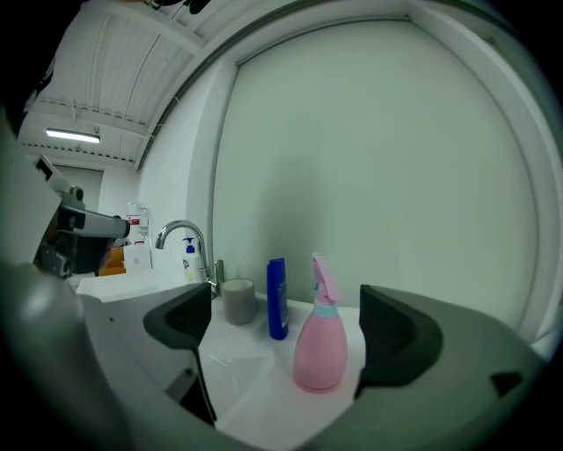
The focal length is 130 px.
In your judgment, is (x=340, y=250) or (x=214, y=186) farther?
(x=214, y=186)

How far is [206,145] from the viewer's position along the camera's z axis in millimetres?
631

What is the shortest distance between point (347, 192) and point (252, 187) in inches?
14.79

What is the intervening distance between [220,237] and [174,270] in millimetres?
310

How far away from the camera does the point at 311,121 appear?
1.415 feet

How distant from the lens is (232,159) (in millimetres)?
630

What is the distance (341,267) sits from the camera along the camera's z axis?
0.370 m

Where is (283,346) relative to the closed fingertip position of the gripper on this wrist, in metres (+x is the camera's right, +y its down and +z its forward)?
(0.009, 0.200, 0.107)

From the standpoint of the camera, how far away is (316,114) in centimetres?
42.3

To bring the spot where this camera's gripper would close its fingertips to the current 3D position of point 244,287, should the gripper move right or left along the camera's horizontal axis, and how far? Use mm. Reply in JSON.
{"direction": "left", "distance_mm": 83}

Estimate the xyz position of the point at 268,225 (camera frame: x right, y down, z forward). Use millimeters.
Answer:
(-53, 11, 504)

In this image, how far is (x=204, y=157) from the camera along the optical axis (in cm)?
63.0

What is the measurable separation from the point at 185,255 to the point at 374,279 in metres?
0.608

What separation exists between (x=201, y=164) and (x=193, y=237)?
46.4cm

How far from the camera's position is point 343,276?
0.366m

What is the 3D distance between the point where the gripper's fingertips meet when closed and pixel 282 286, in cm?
18.3

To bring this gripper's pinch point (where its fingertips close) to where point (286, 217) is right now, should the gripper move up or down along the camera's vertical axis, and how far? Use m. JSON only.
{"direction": "up", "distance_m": 0.074}

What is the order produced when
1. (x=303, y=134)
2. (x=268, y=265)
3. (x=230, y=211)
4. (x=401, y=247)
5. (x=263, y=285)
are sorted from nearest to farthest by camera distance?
(x=268, y=265), (x=401, y=247), (x=303, y=134), (x=263, y=285), (x=230, y=211)

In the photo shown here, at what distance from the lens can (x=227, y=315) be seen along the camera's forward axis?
27.4 centimetres

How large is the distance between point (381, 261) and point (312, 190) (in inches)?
11.80

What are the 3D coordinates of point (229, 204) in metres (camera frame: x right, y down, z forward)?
(-0.261, -0.089, 0.620)

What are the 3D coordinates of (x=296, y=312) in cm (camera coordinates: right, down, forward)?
(3.6, 23.8, 31.5)

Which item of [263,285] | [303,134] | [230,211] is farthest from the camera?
[230,211]

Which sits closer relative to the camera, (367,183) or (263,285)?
(367,183)

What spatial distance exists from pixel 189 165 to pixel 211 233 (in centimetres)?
38.0

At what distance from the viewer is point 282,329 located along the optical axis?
23.9cm

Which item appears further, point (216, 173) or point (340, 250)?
point (216, 173)
